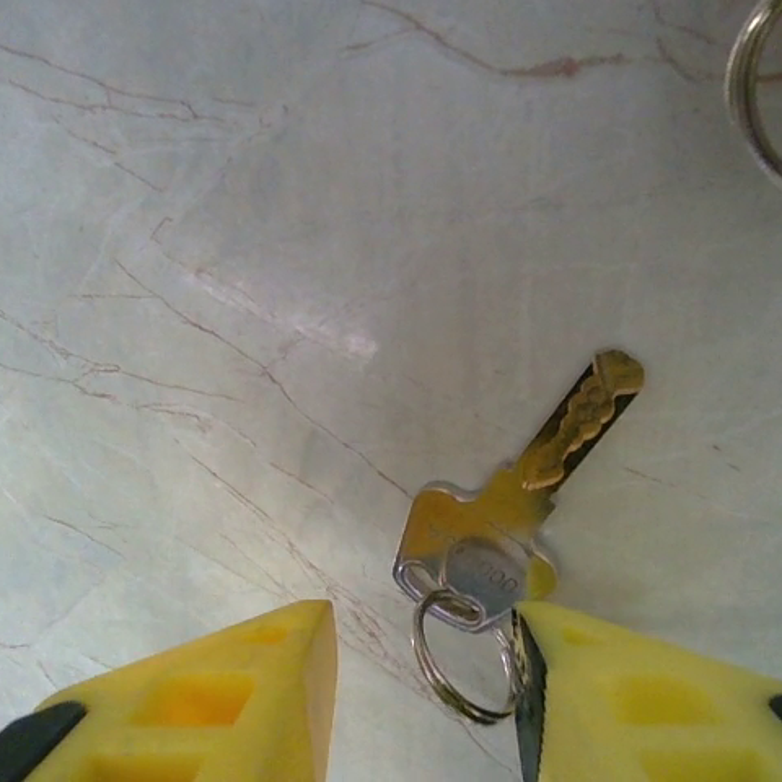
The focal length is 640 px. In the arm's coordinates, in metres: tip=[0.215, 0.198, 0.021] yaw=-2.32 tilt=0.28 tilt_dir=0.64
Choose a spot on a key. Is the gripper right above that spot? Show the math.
Key: pixel (473, 551)
Going straight down, the gripper lands at: (441, 585)
Offset right in the picture ≈ 0.005 m
Offset up in the picture ≈ 0.008 m
Picture right, in the arm's axes = (cos(yaw), sin(yaw)) = (cos(-2.32), sin(-2.32)) = (-0.681, -0.732)
Picture up, in the arm's axes = (-sin(yaw), cos(yaw)) = (0.732, -0.681)
Move = offset right · picture right + offset up · picture up = 0.005 · (-0.681, -0.732) + 0.008 · (0.732, -0.681) = (0.002, -0.009) m
New position = tip + move = (0.215, 0.198) + (0.002, -0.009) = (0.217, 0.189) m
Distance to move = √(0.002² + (-0.009)²) = 0.009 m
Lined up (within 0.02 m)? 0.009 < 0.02, so yes
